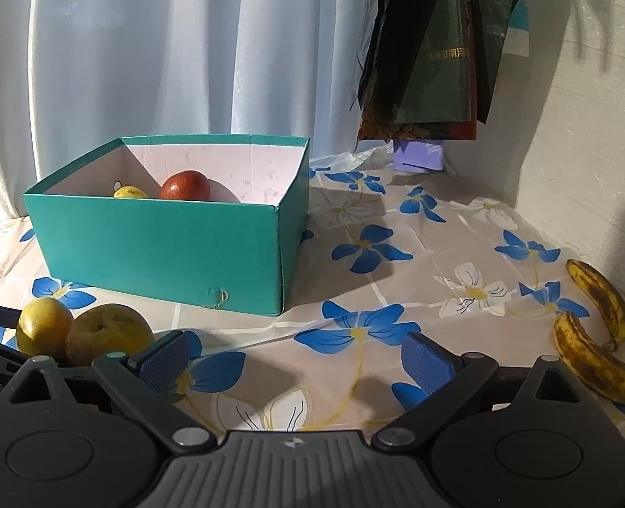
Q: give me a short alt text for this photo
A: gripper facing fruit and an open box on a floral tablecloth
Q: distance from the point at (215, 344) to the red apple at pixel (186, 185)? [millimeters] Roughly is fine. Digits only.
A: 226
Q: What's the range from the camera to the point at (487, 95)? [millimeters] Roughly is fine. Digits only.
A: 358
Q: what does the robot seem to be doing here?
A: it looks like it's sorting or packing fruit into an open box.
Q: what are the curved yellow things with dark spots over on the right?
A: they're ripe bananas.
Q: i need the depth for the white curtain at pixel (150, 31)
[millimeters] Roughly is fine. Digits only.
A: 407
